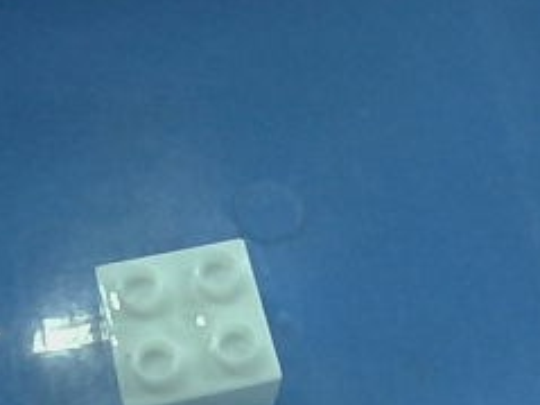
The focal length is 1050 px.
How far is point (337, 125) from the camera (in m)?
0.260
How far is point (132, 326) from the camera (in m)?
0.210
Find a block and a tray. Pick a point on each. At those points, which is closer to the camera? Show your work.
Block: at (186, 326), depth ≈ 21.1 cm
Tray: at (419, 3), depth ≈ 27.9 cm
Compare the depths: 21.1 < 27.9
Closer to the camera: block
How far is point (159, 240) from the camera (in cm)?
24.2
